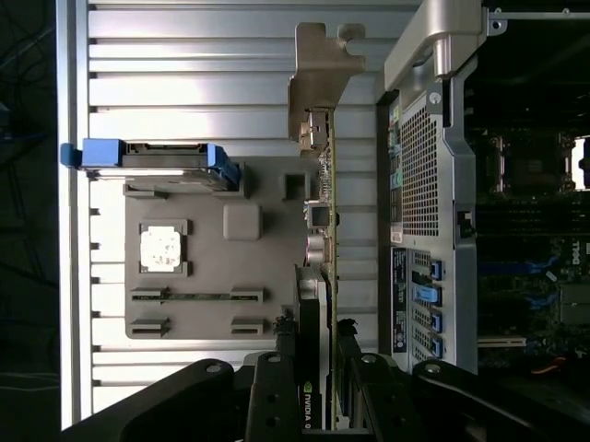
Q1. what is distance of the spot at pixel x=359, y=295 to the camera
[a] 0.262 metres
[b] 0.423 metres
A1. [b]

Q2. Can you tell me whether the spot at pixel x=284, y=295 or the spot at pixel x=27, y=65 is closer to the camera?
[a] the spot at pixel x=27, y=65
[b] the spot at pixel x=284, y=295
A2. [b]

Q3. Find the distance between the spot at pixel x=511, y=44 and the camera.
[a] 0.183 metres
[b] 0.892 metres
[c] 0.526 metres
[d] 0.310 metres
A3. [d]

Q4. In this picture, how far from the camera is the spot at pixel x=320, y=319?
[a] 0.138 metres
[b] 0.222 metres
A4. [a]

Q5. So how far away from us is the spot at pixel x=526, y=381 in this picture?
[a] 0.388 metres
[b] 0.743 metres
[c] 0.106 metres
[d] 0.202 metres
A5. [a]

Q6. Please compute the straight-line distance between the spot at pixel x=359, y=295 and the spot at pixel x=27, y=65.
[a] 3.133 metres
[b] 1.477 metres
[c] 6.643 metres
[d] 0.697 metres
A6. [b]

